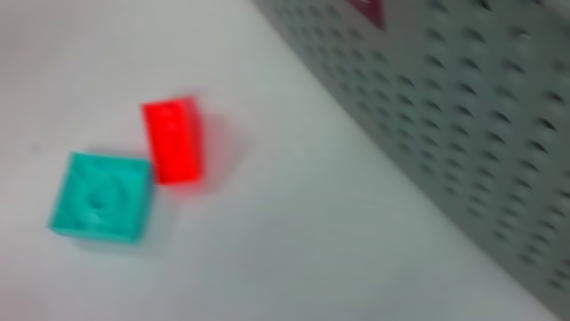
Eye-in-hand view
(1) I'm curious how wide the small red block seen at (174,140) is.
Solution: 22mm
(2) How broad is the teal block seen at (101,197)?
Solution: 33mm
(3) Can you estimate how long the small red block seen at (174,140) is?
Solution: 32mm
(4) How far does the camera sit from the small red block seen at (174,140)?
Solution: 253mm
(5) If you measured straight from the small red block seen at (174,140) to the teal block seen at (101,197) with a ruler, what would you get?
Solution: 34mm
